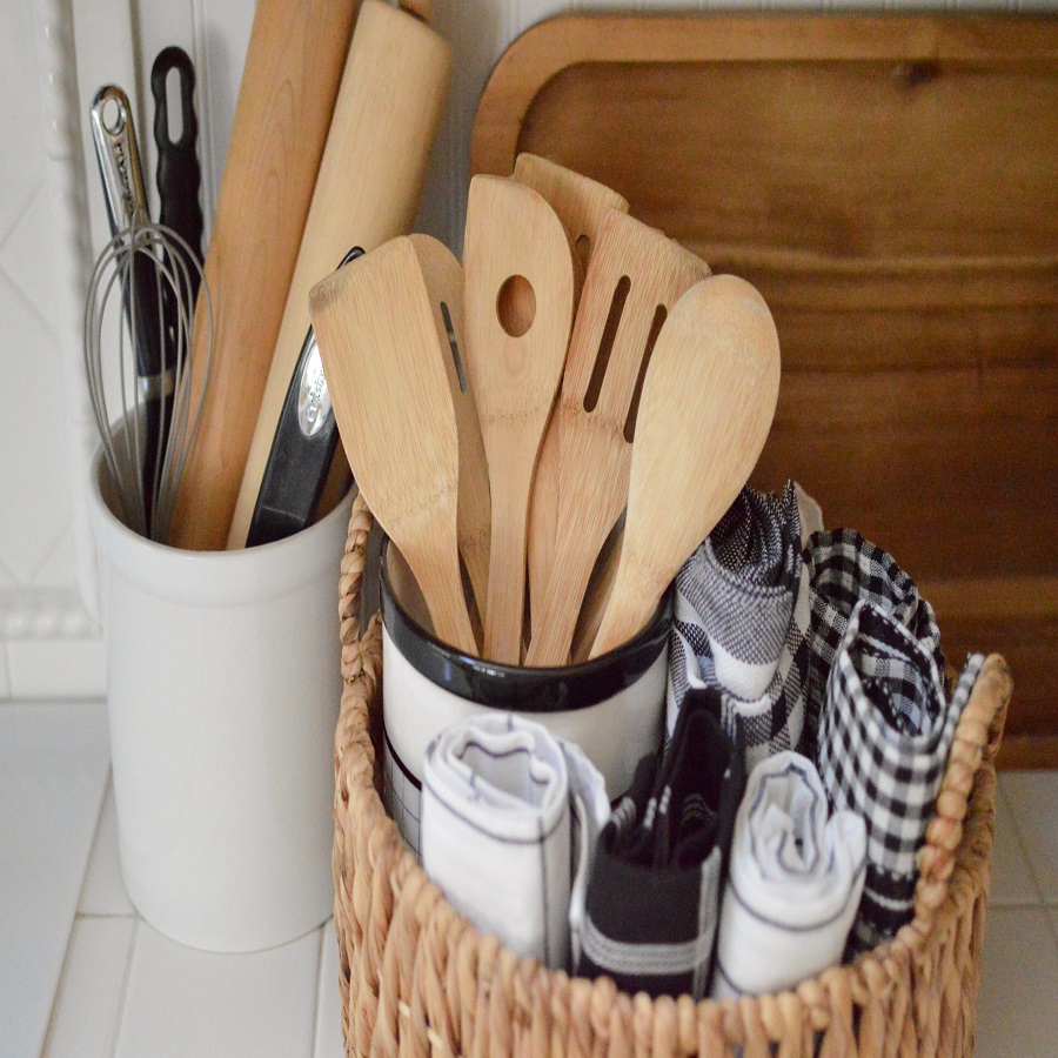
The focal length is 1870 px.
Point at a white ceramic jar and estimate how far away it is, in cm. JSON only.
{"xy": [221, 727], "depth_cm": 79.0}
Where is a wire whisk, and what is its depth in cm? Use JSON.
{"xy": [141, 396], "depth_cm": 88.2}
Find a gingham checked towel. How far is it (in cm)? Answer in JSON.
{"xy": [889, 754], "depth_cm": 63.4}
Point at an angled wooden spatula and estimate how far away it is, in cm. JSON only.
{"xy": [584, 235], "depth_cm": 75.7}
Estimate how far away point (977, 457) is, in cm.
90.5
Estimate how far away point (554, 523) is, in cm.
75.8
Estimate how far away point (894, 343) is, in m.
0.87
